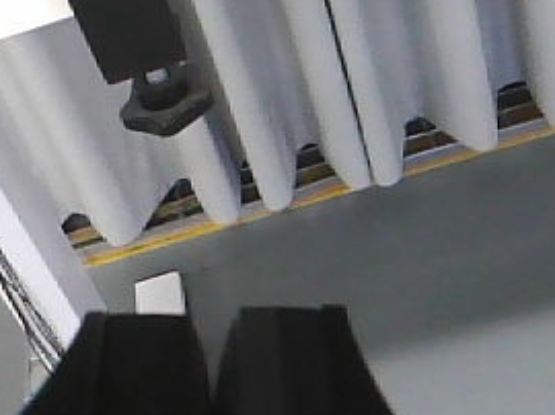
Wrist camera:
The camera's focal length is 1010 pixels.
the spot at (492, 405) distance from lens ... 115 cm
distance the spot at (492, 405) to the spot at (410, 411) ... 9 cm
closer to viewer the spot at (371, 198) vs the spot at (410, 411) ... the spot at (410, 411)
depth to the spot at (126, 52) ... 36 cm
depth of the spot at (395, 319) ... 126 cm
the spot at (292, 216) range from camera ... 142 cm
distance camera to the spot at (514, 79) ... 141 cm
